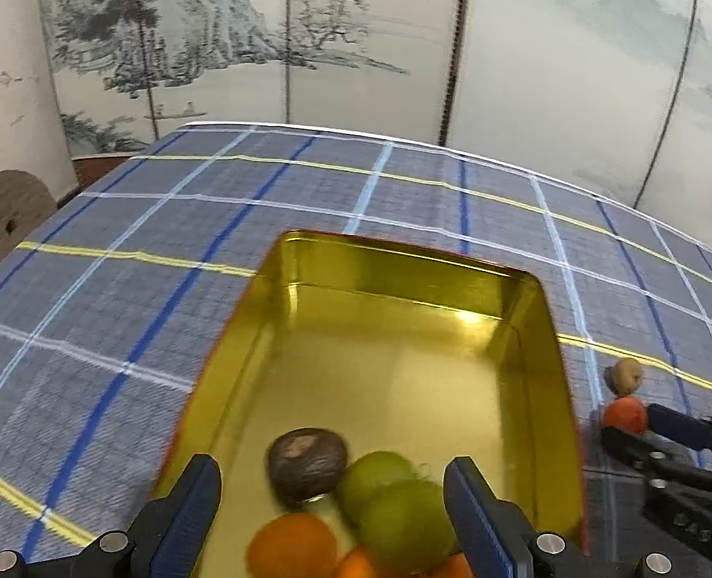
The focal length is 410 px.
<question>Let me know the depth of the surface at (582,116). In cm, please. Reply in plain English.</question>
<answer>Along the camera's viewing axis, the surface at (582,116) is 72.6 cm out.</answer>
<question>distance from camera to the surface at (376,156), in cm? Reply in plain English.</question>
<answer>In camera coordinates, the surface at (376,156) has a depth of 50.3 cm.</answer>
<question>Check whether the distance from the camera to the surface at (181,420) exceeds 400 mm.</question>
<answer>no</answer>
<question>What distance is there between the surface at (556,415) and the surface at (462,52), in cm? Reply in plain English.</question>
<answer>From the surface at (556,415) to the surface at (462,52) it is 78.9 cm.</answer>
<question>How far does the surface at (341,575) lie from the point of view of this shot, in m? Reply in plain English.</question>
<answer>From the viewpoint of this photo, the surface at (341,575) is 0.129 m away.</answer>
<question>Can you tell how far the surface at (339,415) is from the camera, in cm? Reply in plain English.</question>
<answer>Measured from the camera, the surface at (339,415) is 21.5 cm away.</answer>
